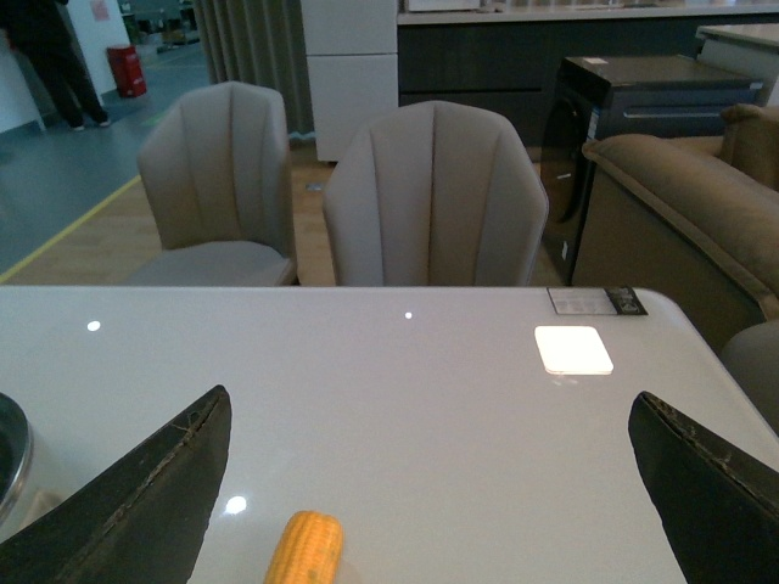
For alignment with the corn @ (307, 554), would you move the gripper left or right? left
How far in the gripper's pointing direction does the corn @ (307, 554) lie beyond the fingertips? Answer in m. about 0.141 m
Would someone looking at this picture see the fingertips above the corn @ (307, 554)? yes
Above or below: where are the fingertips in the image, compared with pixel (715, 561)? above
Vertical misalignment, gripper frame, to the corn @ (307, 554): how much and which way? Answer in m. 0.279 m down
